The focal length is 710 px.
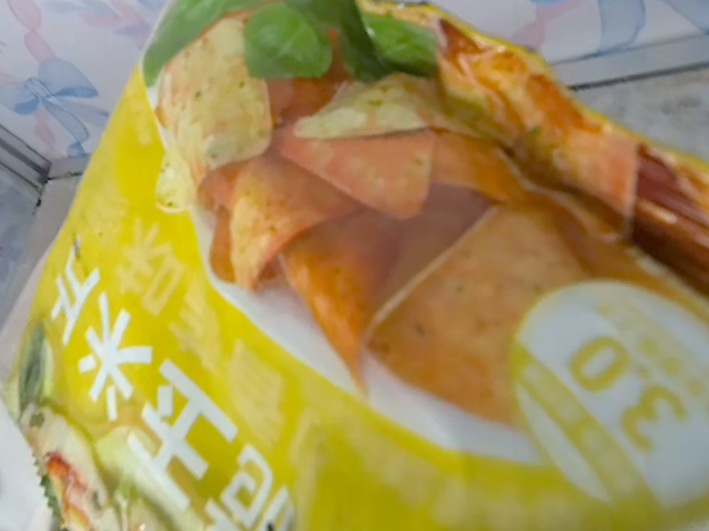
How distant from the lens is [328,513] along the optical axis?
0.270 feet

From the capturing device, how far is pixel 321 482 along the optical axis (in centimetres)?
8.4

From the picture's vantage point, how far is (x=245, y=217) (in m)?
0.10

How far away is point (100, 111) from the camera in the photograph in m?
0.73

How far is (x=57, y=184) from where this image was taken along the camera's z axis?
803 millimetres

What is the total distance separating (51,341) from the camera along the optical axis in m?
0.13

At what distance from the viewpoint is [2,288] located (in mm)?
831

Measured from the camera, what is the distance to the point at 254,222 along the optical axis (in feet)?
0.32
